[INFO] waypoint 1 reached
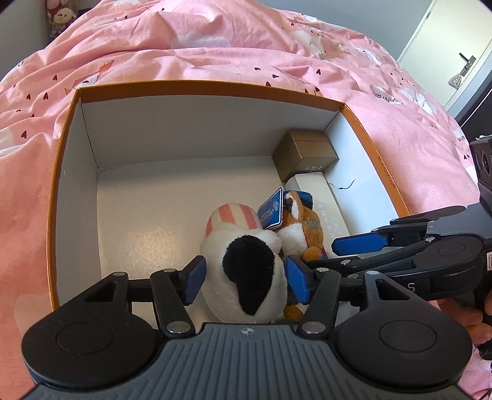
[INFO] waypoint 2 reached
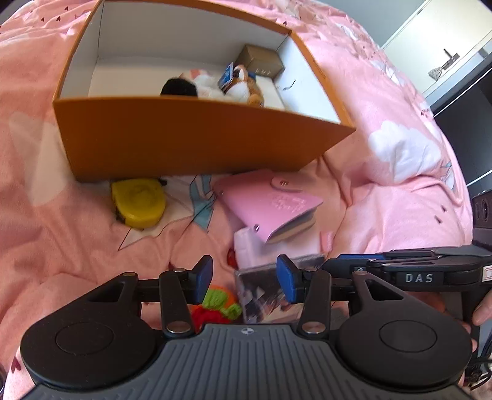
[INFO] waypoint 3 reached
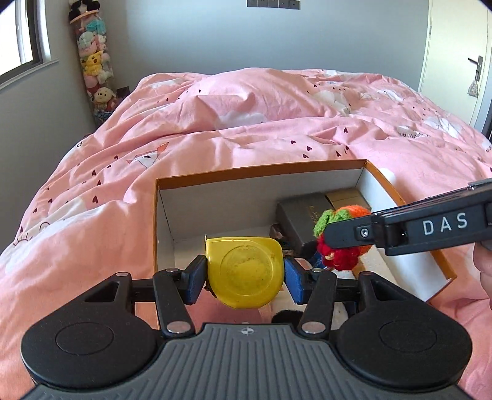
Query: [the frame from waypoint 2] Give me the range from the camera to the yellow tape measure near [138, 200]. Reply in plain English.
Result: Looking through the camera, the yellow tape measure near [138, 200] is about 8.0 inches away.
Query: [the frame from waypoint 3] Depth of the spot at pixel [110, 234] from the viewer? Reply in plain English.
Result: The distance from the camera to the spot at pixel [110, 234] is 9.8 inches.
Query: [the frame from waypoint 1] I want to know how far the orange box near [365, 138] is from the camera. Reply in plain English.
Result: The orange box near [365, 138] appears at a camera distance of 9.3 inches.
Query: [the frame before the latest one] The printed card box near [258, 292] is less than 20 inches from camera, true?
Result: Yes.
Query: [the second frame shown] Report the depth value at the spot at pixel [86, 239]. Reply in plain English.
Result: The spot at pixel [86, 239] is at a depth of 6.6 inches.
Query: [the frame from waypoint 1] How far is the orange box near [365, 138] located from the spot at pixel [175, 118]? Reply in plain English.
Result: The actual distance between the orange box near [365, 138] and the spot at pixel [175, 118] is close to 8.3 inches.
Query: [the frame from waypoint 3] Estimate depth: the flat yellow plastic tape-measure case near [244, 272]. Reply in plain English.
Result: Seen from the camera, the flat yellow plastic tape-measure case near [244, 272] lies at a depth of 5.3 inches.
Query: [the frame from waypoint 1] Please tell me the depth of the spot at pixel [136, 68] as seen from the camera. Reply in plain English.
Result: Seen from the camera, the spot at pixel [136, 68] lies at a depth of 11.4 inches.
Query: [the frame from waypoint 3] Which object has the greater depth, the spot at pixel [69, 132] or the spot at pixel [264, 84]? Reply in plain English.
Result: Of the spot at pixel [69, 132] and the spot at pixel [264, 84], the one with the larger depth is the spot at pixel [69, 132].
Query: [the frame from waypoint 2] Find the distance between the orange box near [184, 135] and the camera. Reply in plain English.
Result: The orange box near [184, 135] is at a depth of 6.9 inches.
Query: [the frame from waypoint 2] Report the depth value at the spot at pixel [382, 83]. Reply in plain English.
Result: The range from the camera to the spot at pixel [382, 83] is 14.4 inches.
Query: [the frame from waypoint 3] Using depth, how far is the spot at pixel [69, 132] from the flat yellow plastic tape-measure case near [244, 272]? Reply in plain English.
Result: The distance from the spot at pixel [69, 132] to the flat yellow plastic tape-measure case near [244, 272] is 73.9 inches.
